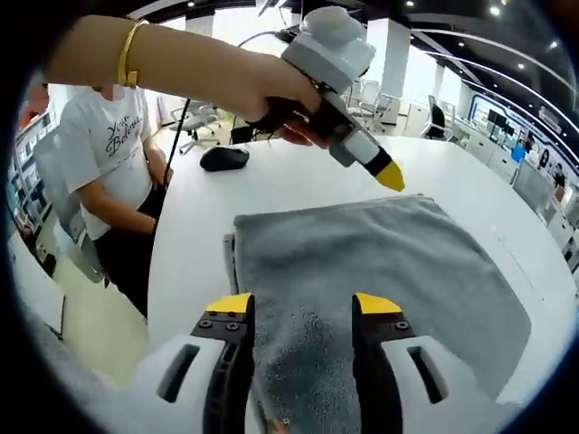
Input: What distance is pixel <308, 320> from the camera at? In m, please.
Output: 0.149
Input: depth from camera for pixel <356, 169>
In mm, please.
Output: 364
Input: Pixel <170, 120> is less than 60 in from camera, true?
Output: Nope
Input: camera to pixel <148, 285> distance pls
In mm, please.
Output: 155
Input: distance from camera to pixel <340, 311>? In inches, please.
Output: 6.2
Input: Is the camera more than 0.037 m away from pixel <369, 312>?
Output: Yep
